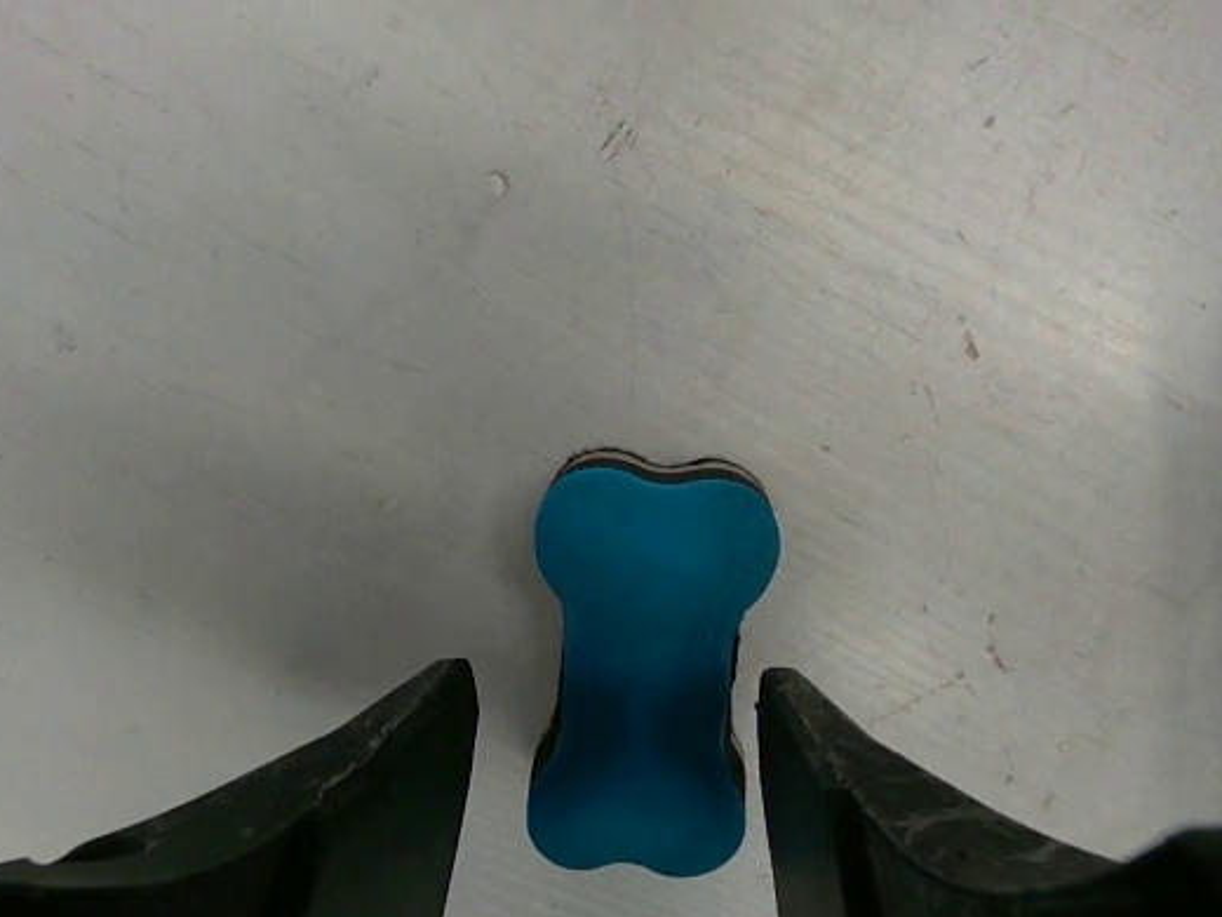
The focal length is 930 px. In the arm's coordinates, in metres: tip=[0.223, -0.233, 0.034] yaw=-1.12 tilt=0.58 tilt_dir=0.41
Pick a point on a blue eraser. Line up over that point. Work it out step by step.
Blue eraser: pixel (656, 558)
Where the gripper would land: (609, 675)
Gap right in the picture ≈ 0.008 m
Gap up in the picture ≈ 0.021 m
Picture right, in the arm's axes = (cos(yaw), sin(yaw)) = (cos(-1.12), sin(-1.12)) = (0.436, -0.900)
Picture up, in the arm's axes = (-sin(yaw), cos(yaw)) = (0.900, 0.436)
Move = gap right × picture right + gap up × picture up = 0.008 × (0.436, -0.900) + 0.021 × (0.900, 0.436) = (0.022, 0.002) m
New position = tip + move = (0.223, -0.233) + (0.022, 0.002) = (0.245, -0.231) m
Length of the move = √(0.022² + 0.002²) = 0.022 m
Lined up already (within 0.02 m)? 0.022 ≥ 0.02, so no
